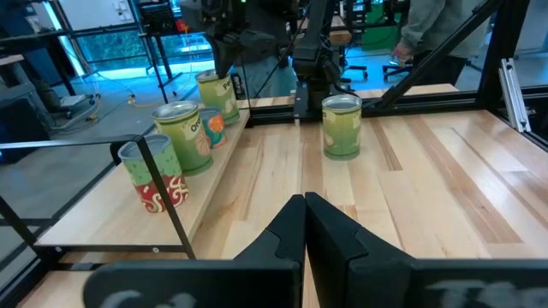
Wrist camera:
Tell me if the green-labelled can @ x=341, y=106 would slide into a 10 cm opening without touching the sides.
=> yes
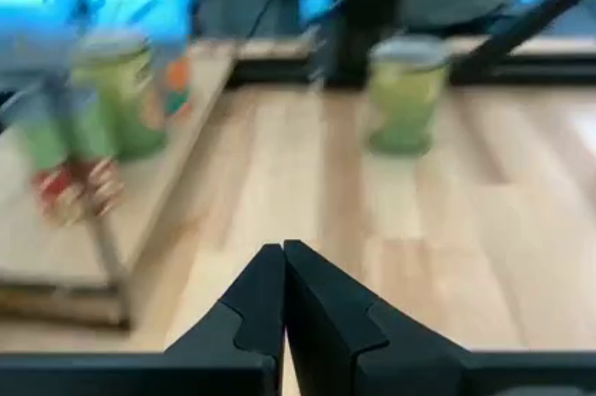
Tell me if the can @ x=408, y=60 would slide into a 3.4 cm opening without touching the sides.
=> no
